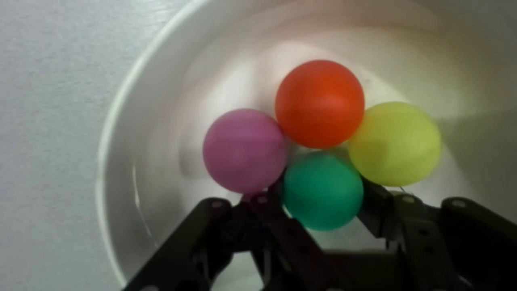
<question>To make the purple ball seen at (245, 150)'s bounding box enclose the green ball seen at (323, 197) as well, do you extend it on the right or left side?</question>
<answer>right</answer>
<question>Taking image rows numbered from the top, is the row of the purple ball seen at (245, 150) minus the row of the red ball seen at (320, 104) positive or negative?</question>
<answer>positive</answer>
<question>Turn the picture upside down. Is the green ball seen at (323, 197) now to the right or left of the purple ball seen at (245, 150)?</question>
<answer>left</answer>
